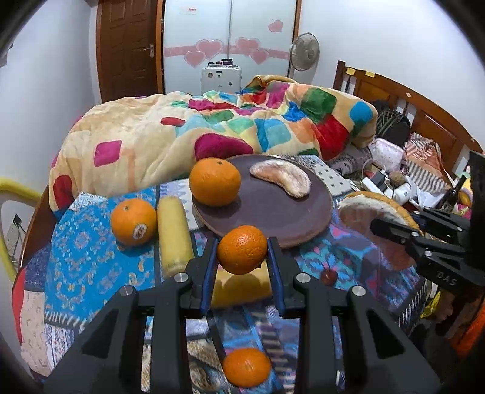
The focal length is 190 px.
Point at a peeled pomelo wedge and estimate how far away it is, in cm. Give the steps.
Location: (282, 178)
Edges: (277, 185), (289, 162)
Size in pixels = sqrt((289 - 277)^2 + (185 - 162)^2) = 26 px
Real size ≈ 4.2 cm
Depth = focal length * real size / size in pixels = 190 * 4.2 / 26 = 30.7 cm
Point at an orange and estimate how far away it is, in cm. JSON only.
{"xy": [133, 221], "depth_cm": 18.1}
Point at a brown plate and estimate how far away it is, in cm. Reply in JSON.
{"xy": [273, 212], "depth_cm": 24.9}
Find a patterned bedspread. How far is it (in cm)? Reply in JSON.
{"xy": [91, 257], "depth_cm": 17.5}
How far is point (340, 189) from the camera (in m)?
0.295
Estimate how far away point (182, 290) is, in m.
0.068
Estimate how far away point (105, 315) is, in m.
0.045
